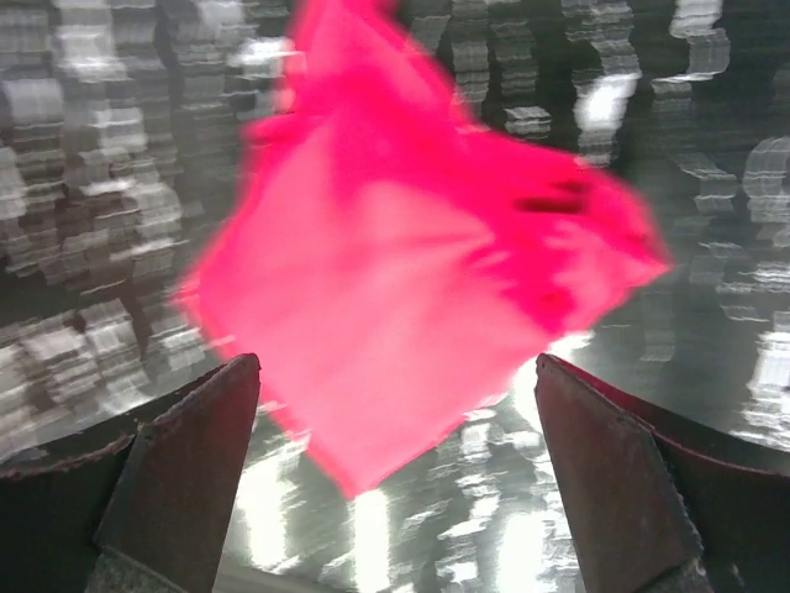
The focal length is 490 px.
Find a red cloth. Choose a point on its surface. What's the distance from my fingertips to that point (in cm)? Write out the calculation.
Where the fingertips would meet: at (394, 364), depth ~ 14.9 cm
Red cloth: at (407, 250), depth ~ 25.6 cm
Forward = object depth - fingertip depth = 25.6 - 14.9 = 10.7 cm
Right of the fingertips ~ 0.6 cm
Down from the fingertips ~ -4.7 cm
Distance = sqrt(forward**2 + right**2 + down**2) = sqrt(10.7**2 + 0.6**2 + (-4.7)**2) = 11.7 cm
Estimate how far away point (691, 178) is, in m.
0.241
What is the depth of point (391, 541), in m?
0.354
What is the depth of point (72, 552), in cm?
6.6
